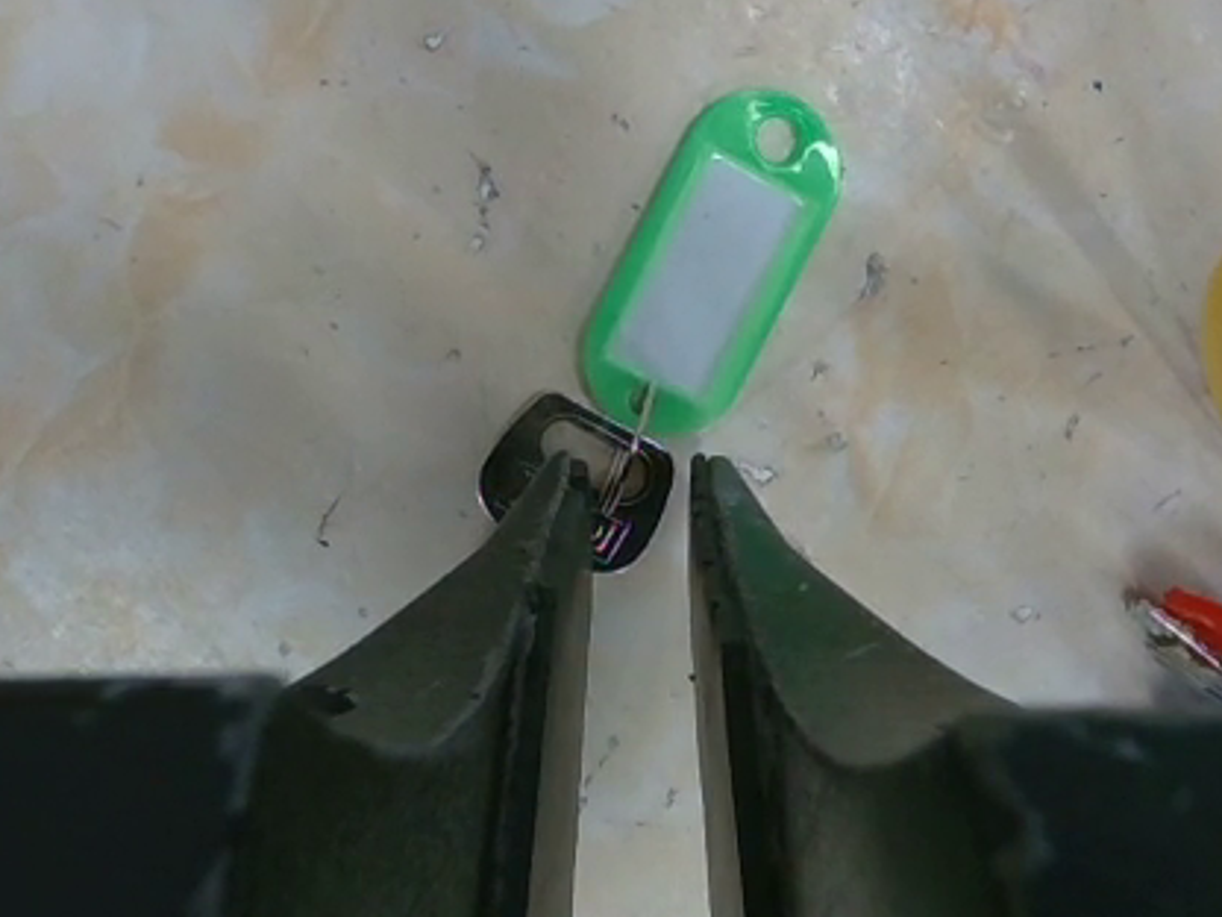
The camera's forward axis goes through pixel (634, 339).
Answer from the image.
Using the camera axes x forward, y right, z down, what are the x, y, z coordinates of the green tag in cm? [15.3, 1.3, -1.6]
